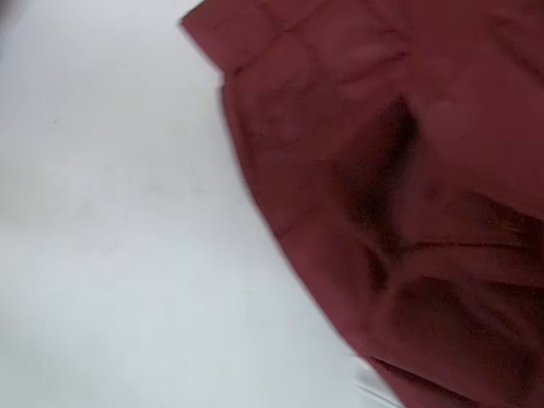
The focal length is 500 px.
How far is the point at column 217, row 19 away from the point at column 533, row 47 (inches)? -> Approx. 7.7 in
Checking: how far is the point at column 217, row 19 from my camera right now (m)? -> Approx. 0.350 m
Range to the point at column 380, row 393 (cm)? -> Approx. 26.8 cm
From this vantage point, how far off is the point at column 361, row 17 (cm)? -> Approx. 32.2 cm
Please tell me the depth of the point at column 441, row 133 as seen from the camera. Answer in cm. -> Approx. 23.6 cm
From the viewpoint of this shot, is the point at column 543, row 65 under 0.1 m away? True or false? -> False
